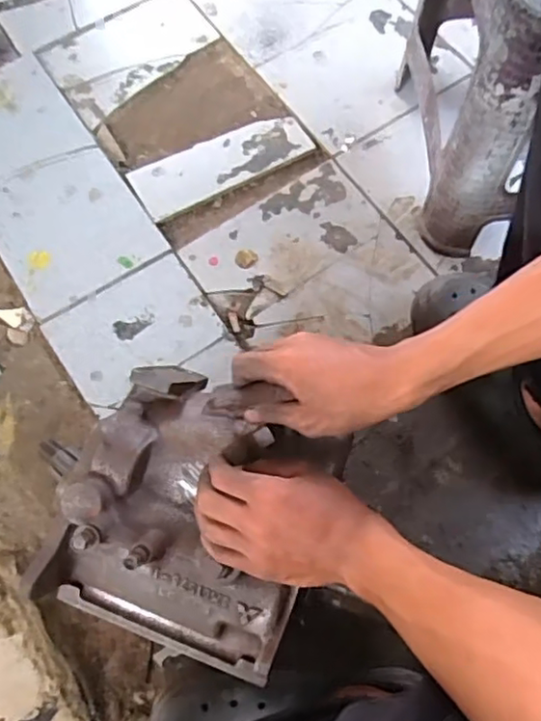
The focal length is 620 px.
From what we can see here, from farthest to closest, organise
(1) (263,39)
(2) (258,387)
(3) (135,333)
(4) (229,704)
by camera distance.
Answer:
(1) (263,39) → (3) (135,333) → (4) (229,704) → (2) (258,387)

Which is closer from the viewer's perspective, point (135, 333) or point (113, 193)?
point (135, 333)

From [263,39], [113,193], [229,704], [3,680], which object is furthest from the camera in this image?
[263,39]

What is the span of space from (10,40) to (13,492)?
2.209 feet

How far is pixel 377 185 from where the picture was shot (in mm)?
847

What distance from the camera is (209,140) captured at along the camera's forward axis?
88.0 cm

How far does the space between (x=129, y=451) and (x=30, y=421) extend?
0.937 feet

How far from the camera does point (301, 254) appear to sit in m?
0.809

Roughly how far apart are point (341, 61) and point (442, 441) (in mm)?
574

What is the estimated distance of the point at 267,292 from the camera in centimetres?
79.0

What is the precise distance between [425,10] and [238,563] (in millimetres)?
721

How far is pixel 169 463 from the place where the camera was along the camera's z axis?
512 mm

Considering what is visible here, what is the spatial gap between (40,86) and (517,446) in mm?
808

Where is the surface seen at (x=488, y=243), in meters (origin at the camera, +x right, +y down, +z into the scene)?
(0.278, -0.144, 0.806)

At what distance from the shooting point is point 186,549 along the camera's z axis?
488 millimetres

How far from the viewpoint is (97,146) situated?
89.2 cm

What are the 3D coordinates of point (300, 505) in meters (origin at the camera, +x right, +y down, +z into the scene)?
(0.022, 0.105, 0.435)

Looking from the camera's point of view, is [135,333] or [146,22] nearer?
[135,333]

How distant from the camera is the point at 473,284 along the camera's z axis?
0.706m

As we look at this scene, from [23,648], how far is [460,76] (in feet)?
3.035

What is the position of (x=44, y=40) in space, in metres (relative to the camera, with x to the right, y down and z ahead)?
(-0.324, -0.455, 0.954)

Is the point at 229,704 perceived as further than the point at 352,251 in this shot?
No

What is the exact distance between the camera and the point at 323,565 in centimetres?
43.4
